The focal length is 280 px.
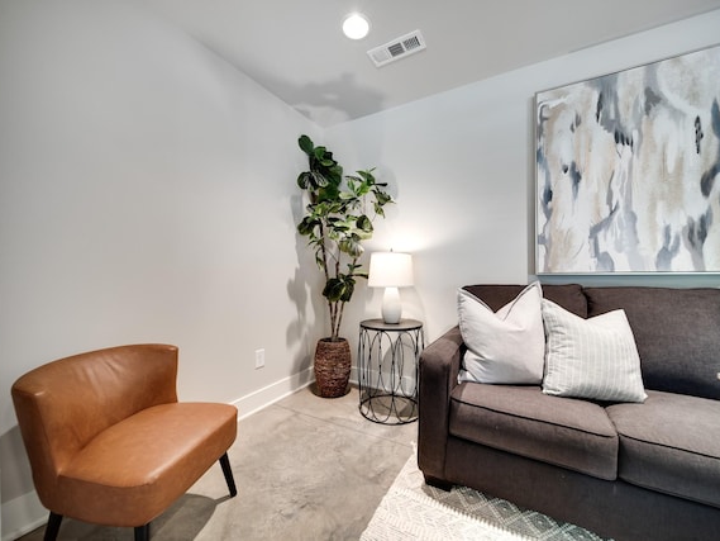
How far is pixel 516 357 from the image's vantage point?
1400 millimetres

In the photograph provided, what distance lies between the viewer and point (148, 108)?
1.59 metres

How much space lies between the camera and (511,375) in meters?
1.41

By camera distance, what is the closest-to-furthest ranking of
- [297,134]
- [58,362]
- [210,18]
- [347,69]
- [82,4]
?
[58,362]
[82,4]
[210,18]
[347,69]
[297,134]

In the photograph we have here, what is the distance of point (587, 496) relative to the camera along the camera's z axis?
1.05m

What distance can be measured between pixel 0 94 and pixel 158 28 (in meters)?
0.90

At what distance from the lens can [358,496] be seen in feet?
4.31

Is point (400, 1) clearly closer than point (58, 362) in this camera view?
No

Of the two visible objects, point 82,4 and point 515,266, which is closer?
point 82,4

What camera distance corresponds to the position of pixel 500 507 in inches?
49.0

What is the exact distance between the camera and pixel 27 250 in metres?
1.19

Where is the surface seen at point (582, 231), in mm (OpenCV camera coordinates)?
(1430, -252, 1771)

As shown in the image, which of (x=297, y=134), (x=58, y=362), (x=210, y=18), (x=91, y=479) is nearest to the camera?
(x=91, y=479)

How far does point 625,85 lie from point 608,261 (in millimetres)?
1074

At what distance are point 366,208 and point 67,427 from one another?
2.26m

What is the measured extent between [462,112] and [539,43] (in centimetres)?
58

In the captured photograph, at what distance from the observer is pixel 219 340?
6.27 feet

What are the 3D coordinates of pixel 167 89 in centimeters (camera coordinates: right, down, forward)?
(-112, -106, 167)

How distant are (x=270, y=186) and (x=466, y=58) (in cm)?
171

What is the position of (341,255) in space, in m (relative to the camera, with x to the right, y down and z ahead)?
(-0.18, -0.15, 2.77)

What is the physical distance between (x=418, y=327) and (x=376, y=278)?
1.55 feet

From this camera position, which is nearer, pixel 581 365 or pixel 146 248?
pixel 581 365

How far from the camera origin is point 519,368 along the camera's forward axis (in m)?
1.39
